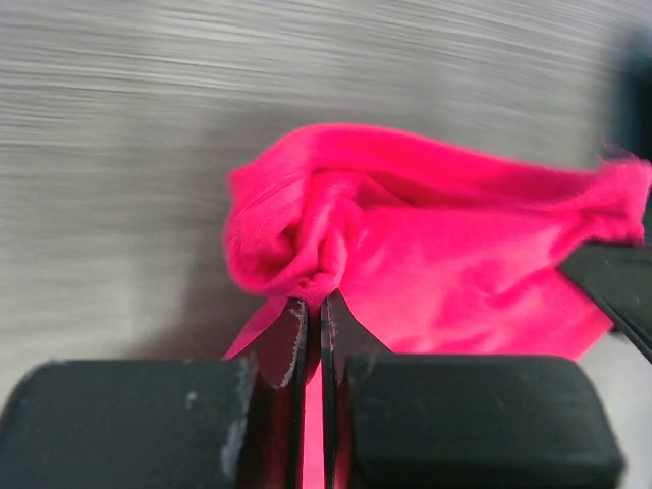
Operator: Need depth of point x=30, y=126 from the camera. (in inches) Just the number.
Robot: 6.3
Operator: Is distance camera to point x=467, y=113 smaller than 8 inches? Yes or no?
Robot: No
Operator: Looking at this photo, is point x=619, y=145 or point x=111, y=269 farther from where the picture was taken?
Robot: point x=619, y=145
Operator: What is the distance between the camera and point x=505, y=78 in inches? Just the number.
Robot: 11.1
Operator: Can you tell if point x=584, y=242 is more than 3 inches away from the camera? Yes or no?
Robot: Yes
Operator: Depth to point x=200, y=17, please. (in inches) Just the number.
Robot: 7.2
